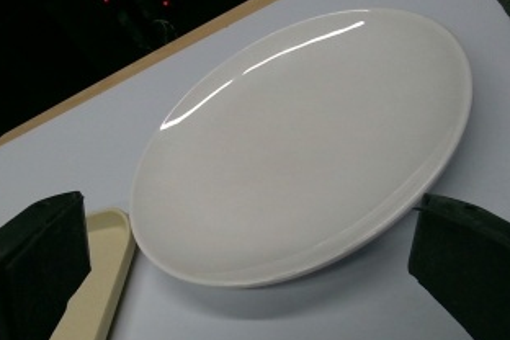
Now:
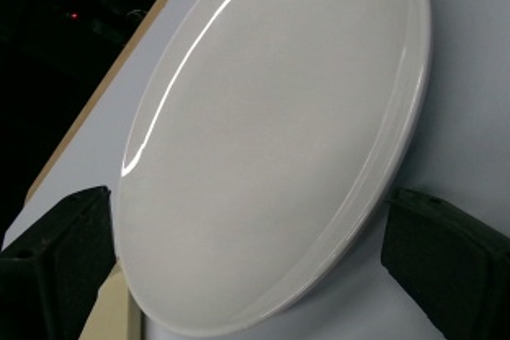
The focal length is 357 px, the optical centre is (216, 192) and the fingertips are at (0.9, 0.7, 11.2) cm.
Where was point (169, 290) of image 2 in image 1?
[172, 238]
